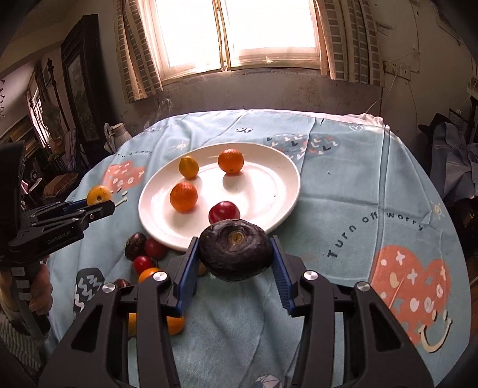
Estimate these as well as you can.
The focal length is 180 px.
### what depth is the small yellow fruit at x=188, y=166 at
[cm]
32.1 centimeters.

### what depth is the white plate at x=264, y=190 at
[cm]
28.5 centimeters.

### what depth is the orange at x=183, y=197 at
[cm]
25.8 centimeters.

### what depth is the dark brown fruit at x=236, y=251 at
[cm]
10.1 centimeters.

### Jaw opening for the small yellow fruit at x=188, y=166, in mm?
42 millimeters.

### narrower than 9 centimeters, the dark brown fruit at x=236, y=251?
Yes.

